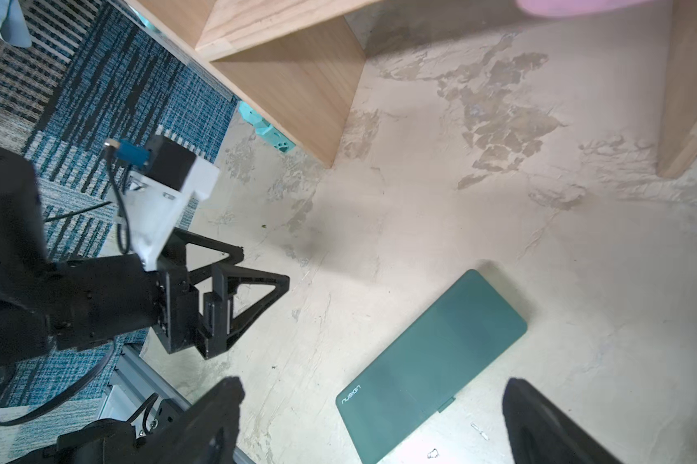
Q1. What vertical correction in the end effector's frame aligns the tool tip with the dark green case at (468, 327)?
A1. 9.8 cm down

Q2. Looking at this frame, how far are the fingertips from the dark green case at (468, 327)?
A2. Around 19.0 cm

